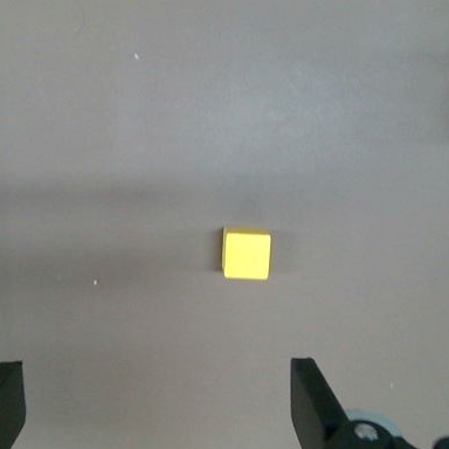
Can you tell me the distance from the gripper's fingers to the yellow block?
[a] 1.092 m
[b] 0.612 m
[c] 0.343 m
[c] 0.343 m
